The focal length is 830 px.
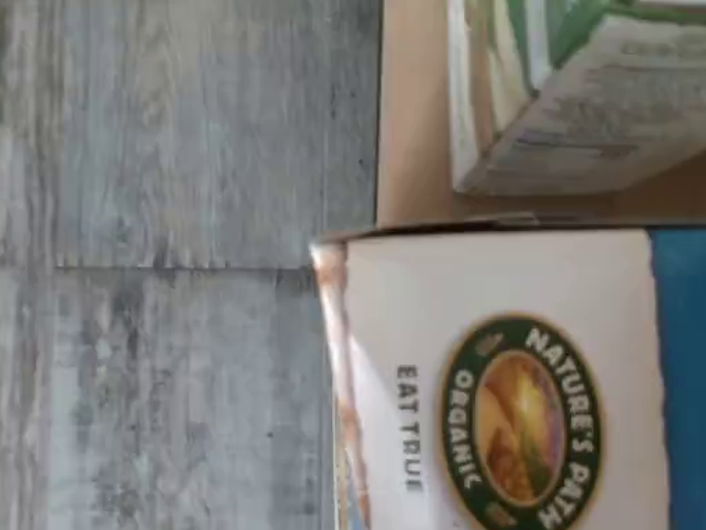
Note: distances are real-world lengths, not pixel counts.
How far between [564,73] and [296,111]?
269 millimetres

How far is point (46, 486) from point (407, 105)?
25.4 cm

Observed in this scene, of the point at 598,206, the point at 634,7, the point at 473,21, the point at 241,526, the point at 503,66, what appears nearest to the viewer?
the point at 634,7

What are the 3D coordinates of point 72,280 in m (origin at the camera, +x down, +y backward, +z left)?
(0.008, -0.415, 0.139)

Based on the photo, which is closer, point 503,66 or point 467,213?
point 503,66

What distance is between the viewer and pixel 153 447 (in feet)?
1.338

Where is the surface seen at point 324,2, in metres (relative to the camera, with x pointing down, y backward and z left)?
(-0.131, -0.420, 0.014)

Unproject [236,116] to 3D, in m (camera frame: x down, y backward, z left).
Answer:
(-0.074, -0.418, 0.058)

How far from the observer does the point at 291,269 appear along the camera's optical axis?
0.411 m

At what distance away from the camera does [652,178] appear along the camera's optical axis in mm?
327

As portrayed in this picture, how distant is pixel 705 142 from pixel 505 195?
4.11 inches

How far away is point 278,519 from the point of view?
1.324ft

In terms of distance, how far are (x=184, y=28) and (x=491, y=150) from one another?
9.31 inches

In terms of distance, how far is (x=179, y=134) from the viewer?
1.372ft

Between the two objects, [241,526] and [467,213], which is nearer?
[467,213]

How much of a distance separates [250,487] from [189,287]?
102 millimetres

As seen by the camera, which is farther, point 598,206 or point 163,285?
point 163,285

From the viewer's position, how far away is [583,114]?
0.622 ft

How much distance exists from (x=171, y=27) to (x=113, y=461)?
217 mm

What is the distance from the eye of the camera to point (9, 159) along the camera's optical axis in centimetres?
42.1

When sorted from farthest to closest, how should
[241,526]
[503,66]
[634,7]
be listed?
[241,526], [503,66], [634,7]

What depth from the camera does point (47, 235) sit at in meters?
0.417

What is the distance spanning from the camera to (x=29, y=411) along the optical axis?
412 mm
